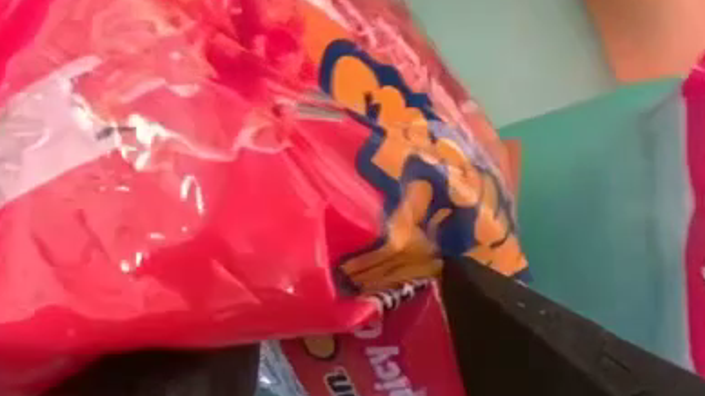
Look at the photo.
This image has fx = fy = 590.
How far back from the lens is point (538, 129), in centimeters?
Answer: 20.5 centimeters
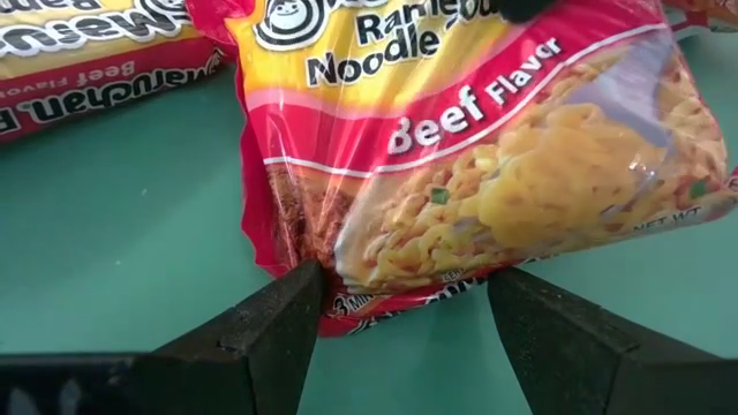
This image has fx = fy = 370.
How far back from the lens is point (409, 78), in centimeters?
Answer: 8.6 centimeters
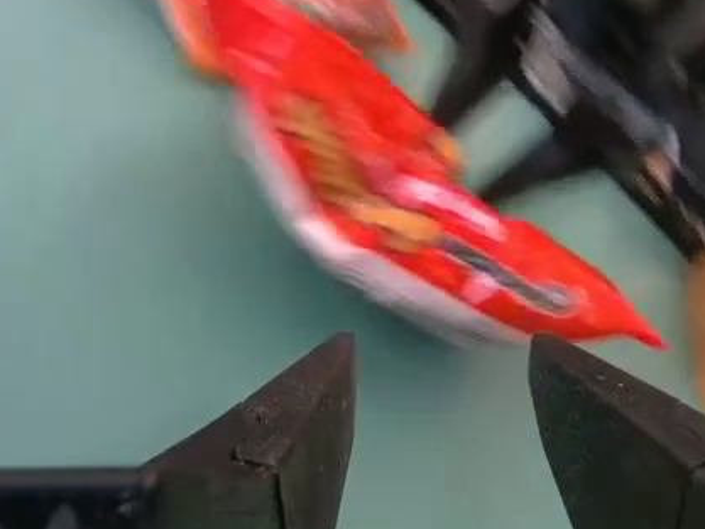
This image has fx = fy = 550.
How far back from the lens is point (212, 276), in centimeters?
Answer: 16.4 centimeters
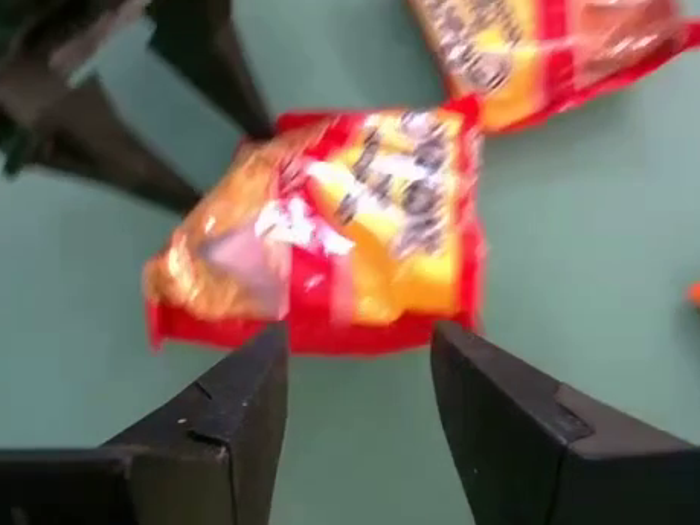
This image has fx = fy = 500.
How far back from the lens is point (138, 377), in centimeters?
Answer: 21.4 centimeters
